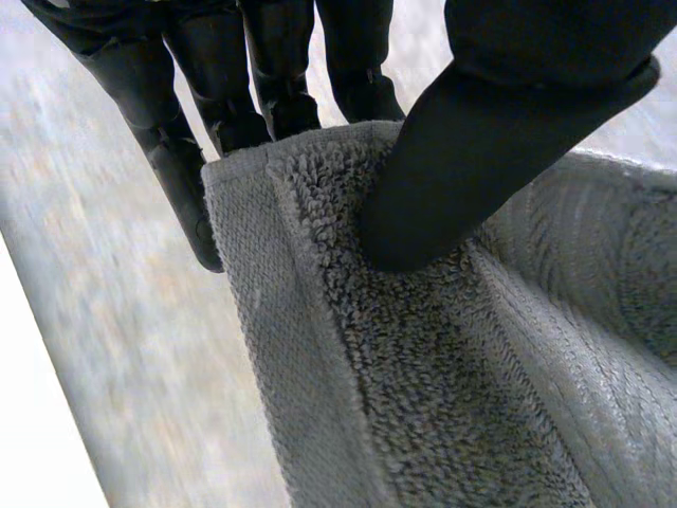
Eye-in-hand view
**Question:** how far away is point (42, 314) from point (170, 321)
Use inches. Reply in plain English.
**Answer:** The distance is about 6.8 inches.

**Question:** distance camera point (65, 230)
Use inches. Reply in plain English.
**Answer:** Its depth is about 22.8 inches.

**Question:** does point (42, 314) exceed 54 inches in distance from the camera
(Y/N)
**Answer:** N

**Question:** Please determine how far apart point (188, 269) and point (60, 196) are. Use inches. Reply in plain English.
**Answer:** Estimated: 8.2 inches.

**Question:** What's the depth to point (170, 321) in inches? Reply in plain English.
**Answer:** 22.9 inches.

